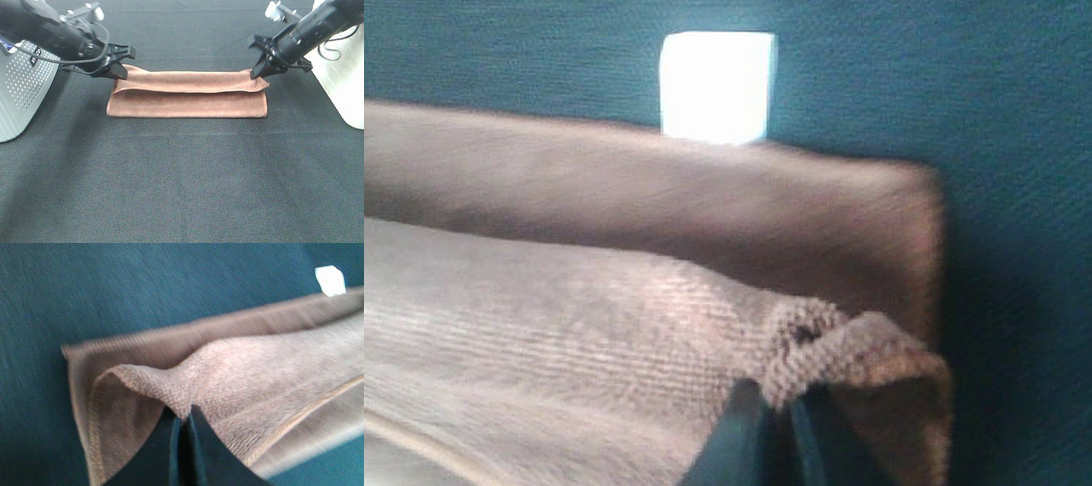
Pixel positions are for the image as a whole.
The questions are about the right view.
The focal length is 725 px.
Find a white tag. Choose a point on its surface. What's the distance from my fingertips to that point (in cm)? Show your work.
Where the fingertips would meet: at (772, 435), depth ≈ 12.0 cm
White tag: at (719, 84), depth ≈ 14.6 cm
Forward = object depth - fingertip depth = 14.6 - 12.0 = 2.6 cm
Right of the fingertips ≈ -1.1 cm
Down from the fingertips ≈ -6.4 cm
Distance = sqrt(forward^2 + right^2 + down^2) = sqrt(2.6^2 + (-1.1)^2 + (-6.4)^2) = 7.0 cm
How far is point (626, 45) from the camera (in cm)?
15.7
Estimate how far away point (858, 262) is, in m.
0.136
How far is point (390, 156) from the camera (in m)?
0.187
